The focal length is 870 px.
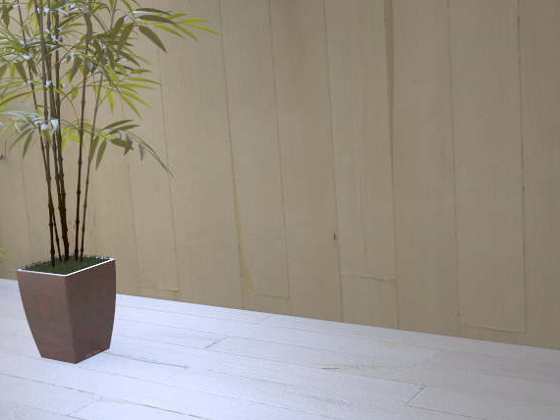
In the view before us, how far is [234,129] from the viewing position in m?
2.73

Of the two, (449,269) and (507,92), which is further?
(449,269)

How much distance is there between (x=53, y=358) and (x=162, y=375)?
0.38 metres

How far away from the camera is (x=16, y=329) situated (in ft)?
9.13

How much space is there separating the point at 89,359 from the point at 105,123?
0.93m

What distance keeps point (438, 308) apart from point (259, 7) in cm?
103

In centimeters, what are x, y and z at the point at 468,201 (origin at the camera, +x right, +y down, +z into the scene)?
(51, -2, 237)

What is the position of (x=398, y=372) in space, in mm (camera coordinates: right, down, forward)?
(298, 411, 2224)

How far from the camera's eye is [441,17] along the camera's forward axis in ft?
7.60

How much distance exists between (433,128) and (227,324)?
878 mm

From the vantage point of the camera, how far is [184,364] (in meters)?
2.37

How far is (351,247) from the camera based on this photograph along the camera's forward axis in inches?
102

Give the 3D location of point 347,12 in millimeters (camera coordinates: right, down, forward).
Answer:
(189, -557, 2455)

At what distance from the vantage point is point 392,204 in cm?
249

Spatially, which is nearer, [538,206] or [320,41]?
[538,206]

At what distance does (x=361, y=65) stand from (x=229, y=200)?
2.09 feet

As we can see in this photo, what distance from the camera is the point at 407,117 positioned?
242 cm

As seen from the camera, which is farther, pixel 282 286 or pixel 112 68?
pixel 282 286

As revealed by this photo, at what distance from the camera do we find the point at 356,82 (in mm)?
2483

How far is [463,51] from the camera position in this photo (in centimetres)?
230

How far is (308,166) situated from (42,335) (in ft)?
3.02

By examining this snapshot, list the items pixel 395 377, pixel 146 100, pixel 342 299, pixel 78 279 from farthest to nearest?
1. pixel 146 100
2. pixel 342 299
3. pixel 78 279
4. pixel 395 377

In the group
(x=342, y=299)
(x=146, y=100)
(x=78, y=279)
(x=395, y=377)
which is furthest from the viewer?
(x=146, y=100)
